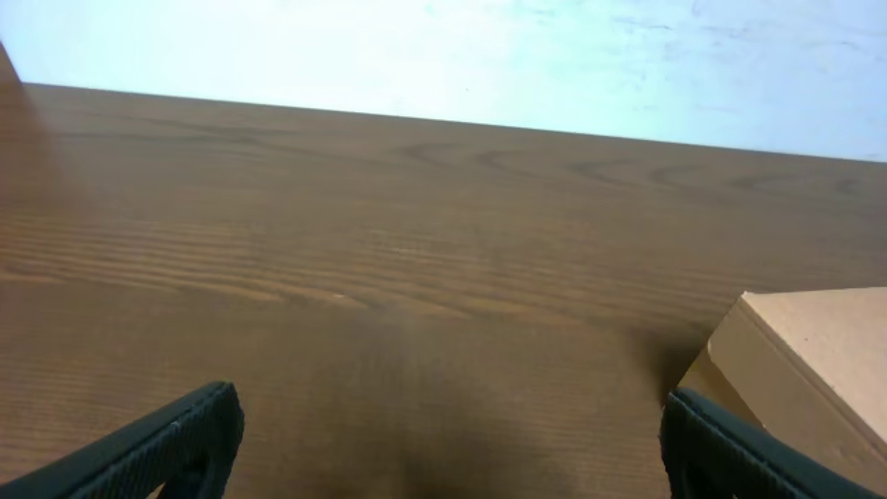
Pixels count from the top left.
Tell me whether the jaws would still fall short of the cardboard container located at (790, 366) once pushed 0.1 metres along their axis.
A: No B: Yes
A
What is the lateral distance, with direction, from the gripper tips to the cardboard container?
A: 0.15 metres right B: 0.15 metres left
A
